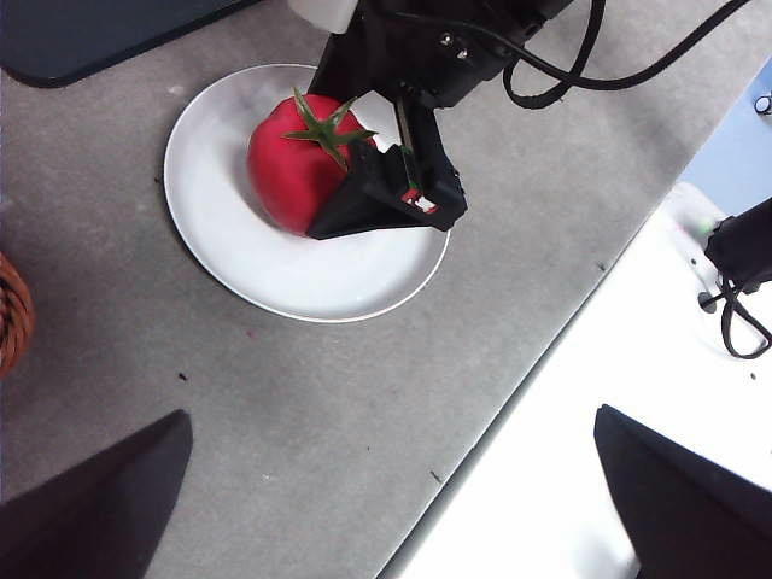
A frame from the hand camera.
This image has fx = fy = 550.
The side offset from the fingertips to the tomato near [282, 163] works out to 6.4 cm to the left.
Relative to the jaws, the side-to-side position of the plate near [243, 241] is 9.5 cm to the left.
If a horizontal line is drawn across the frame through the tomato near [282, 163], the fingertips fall below it.
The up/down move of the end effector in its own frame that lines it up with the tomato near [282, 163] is 3.0 cm up.
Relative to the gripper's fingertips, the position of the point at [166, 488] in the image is lower.
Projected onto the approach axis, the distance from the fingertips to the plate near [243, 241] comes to 22.2 cm.
